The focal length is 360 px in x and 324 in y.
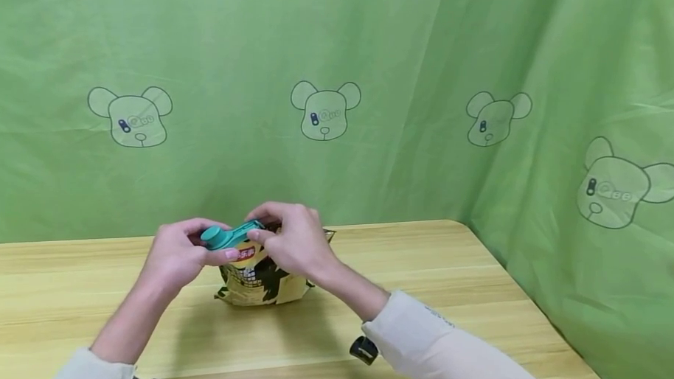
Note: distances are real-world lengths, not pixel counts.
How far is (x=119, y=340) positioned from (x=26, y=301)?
13.07 inches

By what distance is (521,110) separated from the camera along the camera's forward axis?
708 mm

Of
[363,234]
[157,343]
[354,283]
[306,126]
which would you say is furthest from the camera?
[363,234]

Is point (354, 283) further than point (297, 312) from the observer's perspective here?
No

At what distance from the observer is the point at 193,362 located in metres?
0.470

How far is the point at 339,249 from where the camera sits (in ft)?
2.353

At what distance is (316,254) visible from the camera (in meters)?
0.373

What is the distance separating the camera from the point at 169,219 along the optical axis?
2.220ft

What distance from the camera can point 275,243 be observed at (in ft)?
1.281

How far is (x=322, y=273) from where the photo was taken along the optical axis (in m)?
0.366

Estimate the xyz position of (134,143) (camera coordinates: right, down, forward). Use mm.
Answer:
(-340, -88, 567)

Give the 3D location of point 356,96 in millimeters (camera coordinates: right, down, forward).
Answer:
(31, -176, 627)

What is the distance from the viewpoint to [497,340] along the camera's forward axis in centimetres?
58.5

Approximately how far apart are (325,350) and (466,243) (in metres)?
0.407

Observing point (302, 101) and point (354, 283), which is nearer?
point (354, 283)

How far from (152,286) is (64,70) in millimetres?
379

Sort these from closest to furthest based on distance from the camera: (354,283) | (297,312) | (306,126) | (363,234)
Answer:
(354,283) < (297,312) < (306,126) < (363,234)

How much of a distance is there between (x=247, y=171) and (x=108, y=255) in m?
0.300

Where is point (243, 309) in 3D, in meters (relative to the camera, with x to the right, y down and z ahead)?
(-0.153, 0.218, 0.559)

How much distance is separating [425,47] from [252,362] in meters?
0.597

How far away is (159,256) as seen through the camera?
37.1 cm

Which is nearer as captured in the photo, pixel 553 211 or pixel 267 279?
pixel 267 279

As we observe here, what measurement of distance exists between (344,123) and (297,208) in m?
0.290
